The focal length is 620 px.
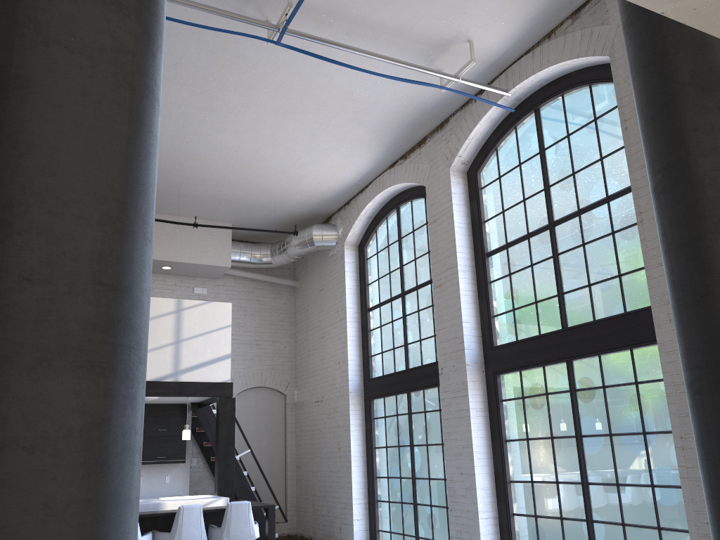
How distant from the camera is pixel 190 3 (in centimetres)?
527

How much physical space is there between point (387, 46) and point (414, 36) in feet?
0.97

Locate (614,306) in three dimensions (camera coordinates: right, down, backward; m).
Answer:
(2.31, 0.24, -5.65)

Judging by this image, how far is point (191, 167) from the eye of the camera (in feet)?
29.2

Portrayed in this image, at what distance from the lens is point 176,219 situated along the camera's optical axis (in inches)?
418

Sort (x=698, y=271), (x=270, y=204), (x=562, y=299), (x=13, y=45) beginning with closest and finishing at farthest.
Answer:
(x=13, y=45)
(x=698, y=271)
(x=562, y=299)
(x=270, y=204)

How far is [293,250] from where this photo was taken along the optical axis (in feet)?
35.3

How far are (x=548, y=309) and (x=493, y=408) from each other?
133cm

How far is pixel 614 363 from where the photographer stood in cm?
559

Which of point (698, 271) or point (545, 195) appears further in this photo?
point (545, 195)

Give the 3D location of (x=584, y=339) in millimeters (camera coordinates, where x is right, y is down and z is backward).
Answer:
(2105, 559, -5841)

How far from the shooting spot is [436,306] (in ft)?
25.1

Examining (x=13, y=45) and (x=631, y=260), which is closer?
(x=13, y=45)

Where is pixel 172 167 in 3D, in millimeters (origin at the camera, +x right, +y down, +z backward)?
(-2664, -1591, -8864)

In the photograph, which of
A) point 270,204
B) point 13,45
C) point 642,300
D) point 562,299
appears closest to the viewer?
point 13,45

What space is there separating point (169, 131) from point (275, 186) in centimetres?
211

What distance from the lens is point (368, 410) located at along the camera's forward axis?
956 cm

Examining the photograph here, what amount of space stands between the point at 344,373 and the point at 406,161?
344 centimetres

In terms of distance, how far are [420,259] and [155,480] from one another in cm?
544

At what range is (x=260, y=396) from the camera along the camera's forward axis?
449 inches

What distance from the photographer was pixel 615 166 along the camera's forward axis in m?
5.78

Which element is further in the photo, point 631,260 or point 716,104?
point 631,260

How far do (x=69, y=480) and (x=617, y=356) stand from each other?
509 centimetres
